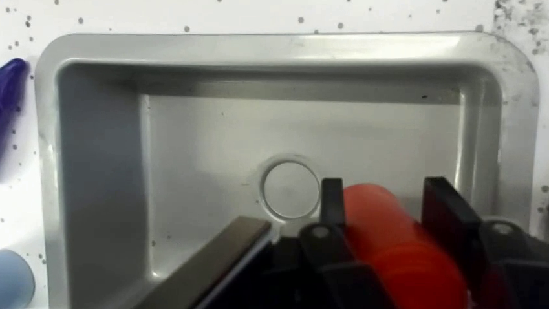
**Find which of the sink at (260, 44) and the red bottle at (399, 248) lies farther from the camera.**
sink

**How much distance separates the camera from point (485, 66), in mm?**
190

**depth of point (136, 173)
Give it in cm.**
33.9

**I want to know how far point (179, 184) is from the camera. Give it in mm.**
335

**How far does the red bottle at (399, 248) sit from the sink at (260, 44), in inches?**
5.2

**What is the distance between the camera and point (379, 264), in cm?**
12.1

